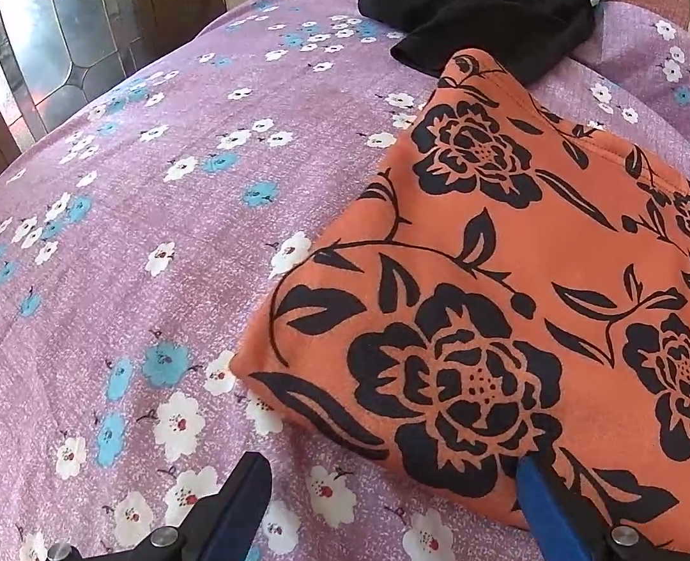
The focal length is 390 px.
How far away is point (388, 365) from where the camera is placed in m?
0.123

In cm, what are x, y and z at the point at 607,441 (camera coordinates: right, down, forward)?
(8.6, 5.0, 9.9)

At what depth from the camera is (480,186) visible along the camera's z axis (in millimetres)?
170

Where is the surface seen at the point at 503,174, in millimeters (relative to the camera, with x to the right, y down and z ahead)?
(75, -54, 176)

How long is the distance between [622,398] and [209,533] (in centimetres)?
13.5

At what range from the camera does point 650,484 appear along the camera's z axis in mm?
87

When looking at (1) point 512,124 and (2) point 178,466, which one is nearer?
(2) point 178,466

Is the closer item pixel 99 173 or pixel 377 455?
pixel 377 455

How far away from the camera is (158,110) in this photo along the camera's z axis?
0.321 m

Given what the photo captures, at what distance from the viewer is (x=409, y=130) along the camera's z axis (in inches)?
7.98

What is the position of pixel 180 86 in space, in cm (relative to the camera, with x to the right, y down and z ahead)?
(-17.4, -20.9, 35.0)

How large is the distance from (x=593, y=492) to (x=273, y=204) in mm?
202

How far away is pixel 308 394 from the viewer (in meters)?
0.122

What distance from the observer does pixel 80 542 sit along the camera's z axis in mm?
103

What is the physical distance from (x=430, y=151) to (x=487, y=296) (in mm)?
87

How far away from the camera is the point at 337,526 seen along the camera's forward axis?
0.113m

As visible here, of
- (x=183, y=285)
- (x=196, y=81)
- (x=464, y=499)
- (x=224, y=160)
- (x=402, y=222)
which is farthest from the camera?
(x=196, y=81)

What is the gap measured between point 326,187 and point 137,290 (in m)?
0.114

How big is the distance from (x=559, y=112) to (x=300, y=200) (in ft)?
0.823

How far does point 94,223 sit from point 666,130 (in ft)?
1.580

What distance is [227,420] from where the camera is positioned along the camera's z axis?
0.137 m

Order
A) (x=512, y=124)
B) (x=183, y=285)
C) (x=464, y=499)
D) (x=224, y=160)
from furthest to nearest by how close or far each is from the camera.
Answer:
(x=224, y=160)
(x=512, y=124)
(x=183, y=285)
(x=464, y=499)
